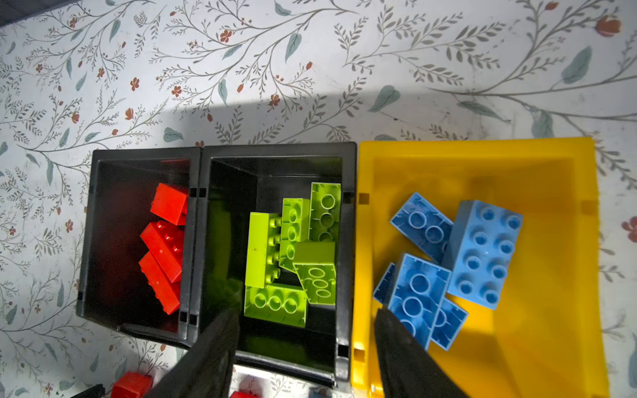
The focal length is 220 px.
How long is the green brick at 277,303 physically?
0.065 meters

the green brick at 277,303 how wide
0.035 meters

Determine the length of the blue brick at 485,232.
0.061 meters

Work out how far the blue brick at 485,232 is from the camera's viewpoint.
0.149 meters

